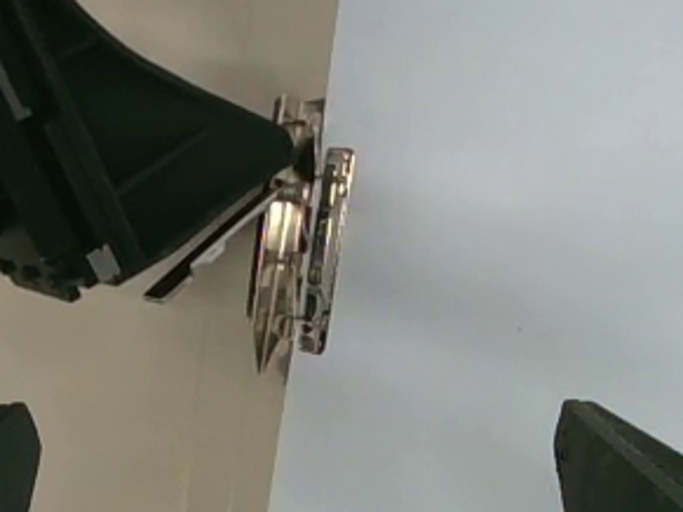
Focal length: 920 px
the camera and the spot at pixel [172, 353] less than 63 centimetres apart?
Yep.
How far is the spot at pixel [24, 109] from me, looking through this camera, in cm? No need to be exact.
About 23 centimetres.
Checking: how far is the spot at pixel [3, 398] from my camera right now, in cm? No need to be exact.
About 38 centimetres.
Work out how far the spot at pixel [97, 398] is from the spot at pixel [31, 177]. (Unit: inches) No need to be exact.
About 6 inches.
